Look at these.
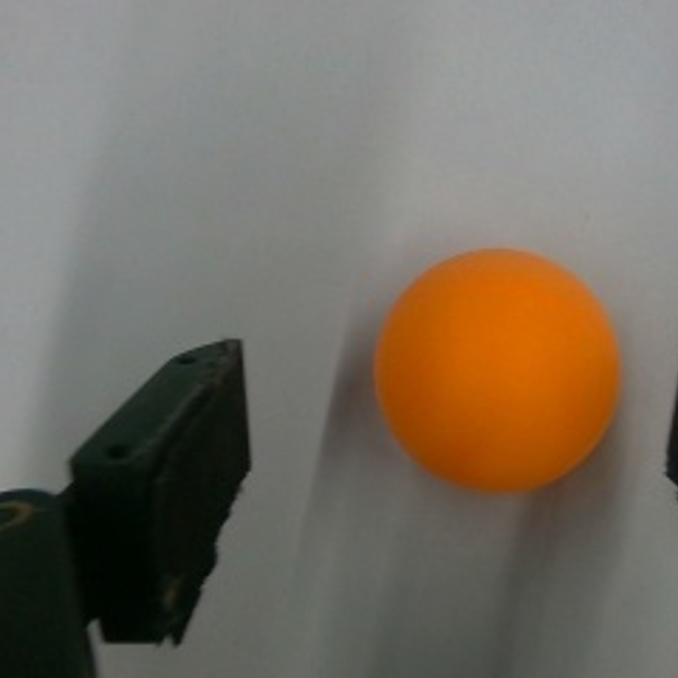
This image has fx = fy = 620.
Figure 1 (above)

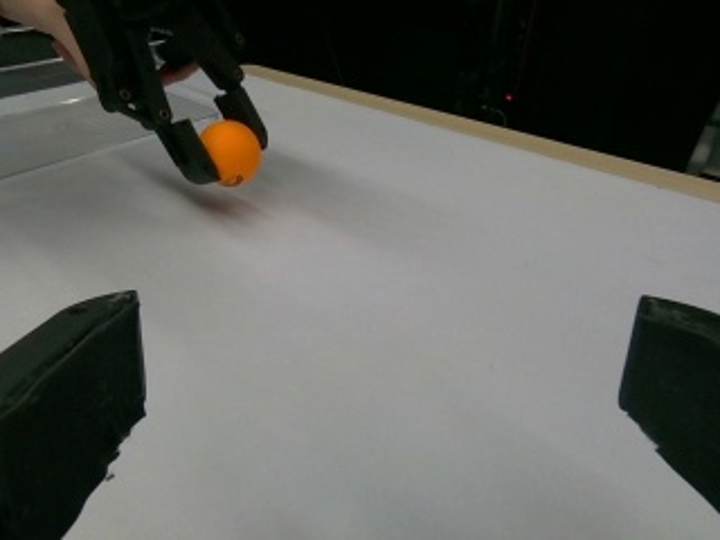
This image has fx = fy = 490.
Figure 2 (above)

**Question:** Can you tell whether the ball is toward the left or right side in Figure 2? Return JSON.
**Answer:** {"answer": "left"}

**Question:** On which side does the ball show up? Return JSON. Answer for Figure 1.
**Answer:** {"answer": "right"}

